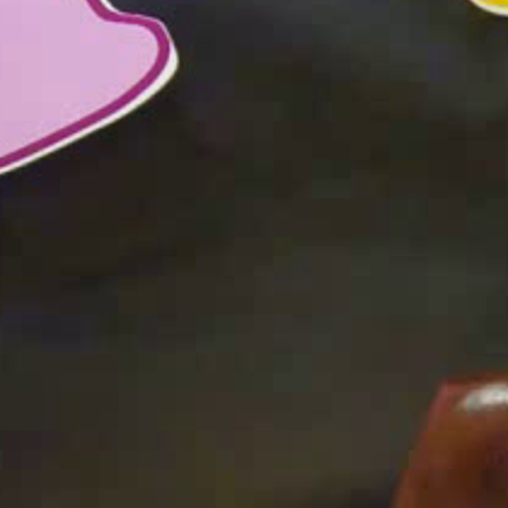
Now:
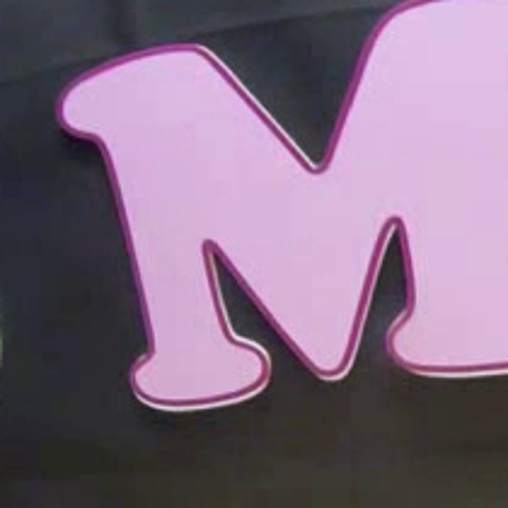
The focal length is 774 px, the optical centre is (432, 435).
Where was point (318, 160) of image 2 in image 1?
out of view
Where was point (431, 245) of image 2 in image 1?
out of view
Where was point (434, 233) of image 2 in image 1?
out of view
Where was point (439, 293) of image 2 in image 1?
out of view
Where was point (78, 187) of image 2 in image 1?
out of view
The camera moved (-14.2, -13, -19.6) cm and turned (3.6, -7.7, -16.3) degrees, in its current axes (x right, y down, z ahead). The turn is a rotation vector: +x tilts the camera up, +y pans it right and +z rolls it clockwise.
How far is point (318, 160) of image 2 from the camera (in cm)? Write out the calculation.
Same point in image 1: out of view, so can't triangulate
Depth by eye ≈ 49.9 cm
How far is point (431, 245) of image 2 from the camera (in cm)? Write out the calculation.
Same point in image 1: out of view, so can't triangulate
Depth by eye ≈ 52.6 cm
